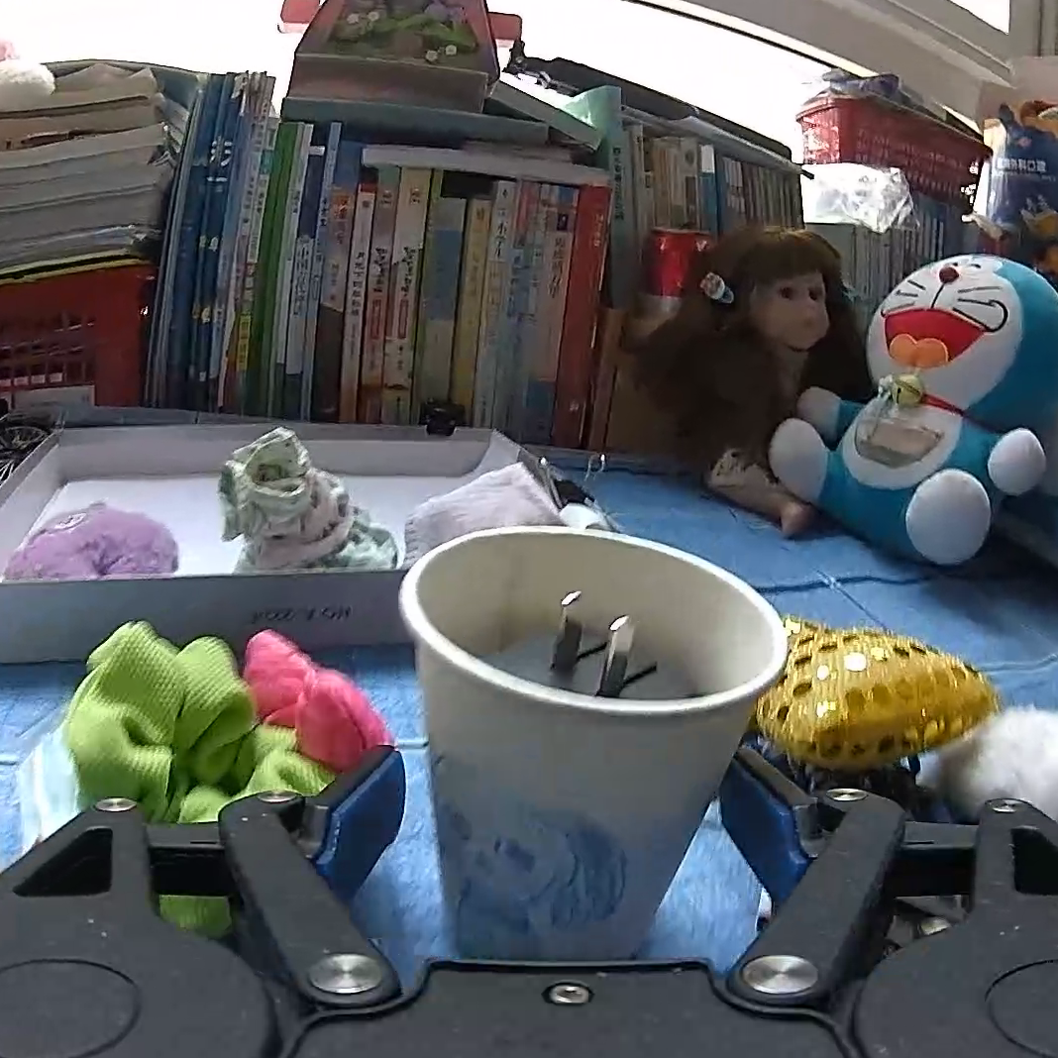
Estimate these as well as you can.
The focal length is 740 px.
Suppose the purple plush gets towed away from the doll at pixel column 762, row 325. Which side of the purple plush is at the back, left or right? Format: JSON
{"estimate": "right"}
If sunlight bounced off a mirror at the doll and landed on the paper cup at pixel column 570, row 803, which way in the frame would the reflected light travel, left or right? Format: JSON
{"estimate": "left"}
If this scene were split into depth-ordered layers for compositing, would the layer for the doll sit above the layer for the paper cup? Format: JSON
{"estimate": "no"}
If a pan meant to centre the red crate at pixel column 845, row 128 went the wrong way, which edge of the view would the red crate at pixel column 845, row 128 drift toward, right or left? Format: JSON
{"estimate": "right"}
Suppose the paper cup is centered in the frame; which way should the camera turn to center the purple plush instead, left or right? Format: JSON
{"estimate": "left"}
